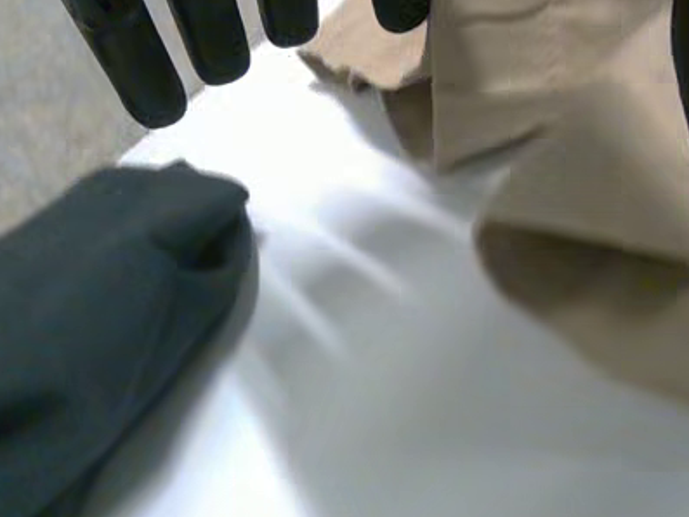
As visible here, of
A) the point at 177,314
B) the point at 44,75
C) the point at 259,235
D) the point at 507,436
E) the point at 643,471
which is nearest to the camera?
the point at 643,471

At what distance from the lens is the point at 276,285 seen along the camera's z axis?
0.228m

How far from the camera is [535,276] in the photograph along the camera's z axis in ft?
0.525

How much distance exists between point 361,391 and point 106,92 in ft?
1.606

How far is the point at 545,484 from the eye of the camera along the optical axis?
0.119 meters

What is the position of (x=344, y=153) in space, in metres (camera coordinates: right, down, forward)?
(0.000, -0.044, 0.282)

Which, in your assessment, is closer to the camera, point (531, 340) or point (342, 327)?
point (531, 340)

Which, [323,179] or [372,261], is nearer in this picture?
[372,261]

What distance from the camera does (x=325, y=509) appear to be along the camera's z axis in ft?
0.471

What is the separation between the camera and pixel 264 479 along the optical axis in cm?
16.0

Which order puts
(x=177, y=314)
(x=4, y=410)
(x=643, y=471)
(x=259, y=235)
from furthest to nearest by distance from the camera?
(x=259, y=235) → (x=177, y=314) → (x=4, y=410) → (x=643, y=471)

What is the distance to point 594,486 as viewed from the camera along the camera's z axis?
11.3 centimetres

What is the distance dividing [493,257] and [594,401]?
0.184ft

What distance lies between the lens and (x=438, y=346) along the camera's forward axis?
16.1cm

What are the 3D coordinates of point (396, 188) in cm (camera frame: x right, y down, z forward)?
(1.8, -2.4, 23.3)

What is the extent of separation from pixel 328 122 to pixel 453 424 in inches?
8.13

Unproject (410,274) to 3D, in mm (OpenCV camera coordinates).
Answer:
(18, 4, 189)

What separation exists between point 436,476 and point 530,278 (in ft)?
0.174

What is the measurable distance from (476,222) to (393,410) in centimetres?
6.3

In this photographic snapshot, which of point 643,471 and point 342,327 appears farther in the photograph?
point 342,327

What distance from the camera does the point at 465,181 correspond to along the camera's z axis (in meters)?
0.211

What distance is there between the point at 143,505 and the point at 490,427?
9.4cm

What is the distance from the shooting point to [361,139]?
28.1 centimetres
